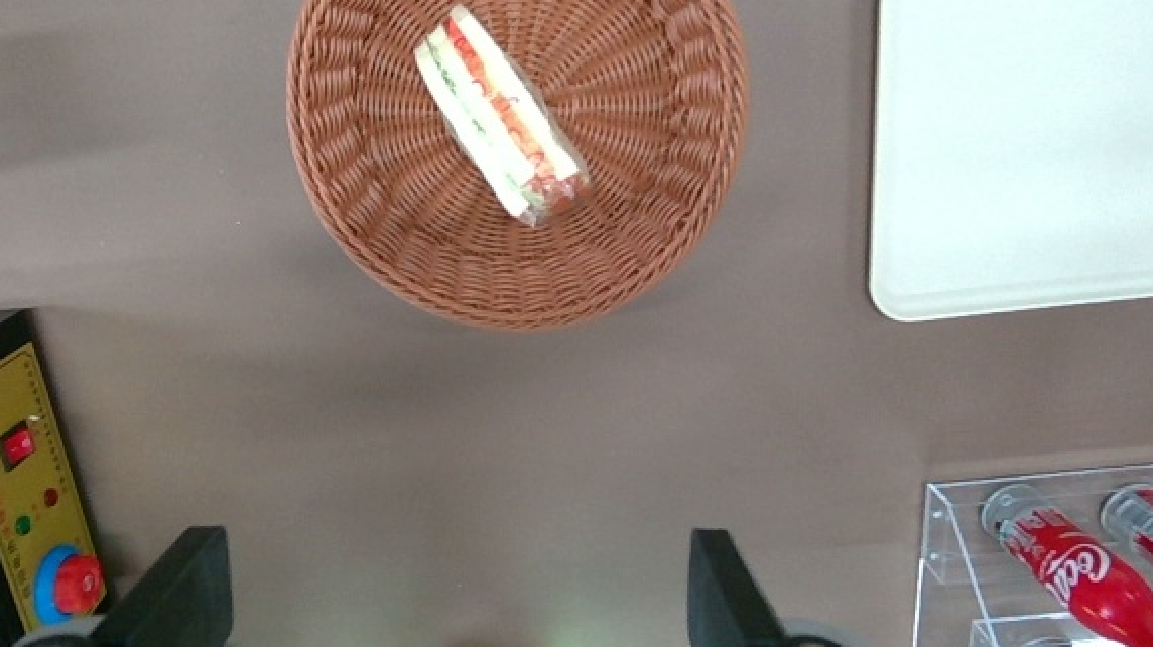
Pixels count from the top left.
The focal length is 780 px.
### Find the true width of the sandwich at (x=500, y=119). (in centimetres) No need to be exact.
Somewhere near 5 cm.

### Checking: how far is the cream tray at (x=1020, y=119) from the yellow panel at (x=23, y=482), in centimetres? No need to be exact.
I'd say 77 cm.

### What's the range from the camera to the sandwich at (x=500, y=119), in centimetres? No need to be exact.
That's 46 cm.

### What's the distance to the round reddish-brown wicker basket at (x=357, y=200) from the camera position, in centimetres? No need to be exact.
54 cm or so.

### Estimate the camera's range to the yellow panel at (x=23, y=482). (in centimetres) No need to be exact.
56 cm from the camera.

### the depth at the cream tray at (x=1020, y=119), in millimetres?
Its depth is about 557 mm.

